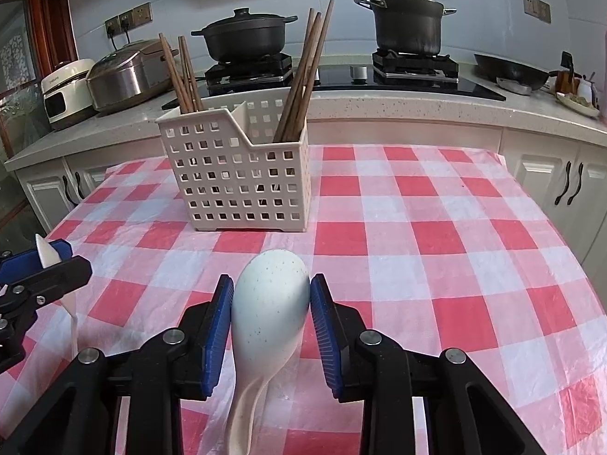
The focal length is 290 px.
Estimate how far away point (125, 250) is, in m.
0.337
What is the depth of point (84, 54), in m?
1.027
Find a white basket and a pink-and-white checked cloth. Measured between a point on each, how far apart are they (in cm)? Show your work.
White basket: at (239, 181), depth ~ 29.5 cm
Pink-and-white checked cloth: at (432, 241), depth ~ 27.6 cm
Offset across the image ~ 21.8 cm
Depth offset = 29.5 - 27.6 = 1.9 cm
Total distance = sqrt(offset across the image**2 + depth offset**2) = sqrt(21.8**2 + 1.9**2) = 21.9 cm
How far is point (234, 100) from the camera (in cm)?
32.2
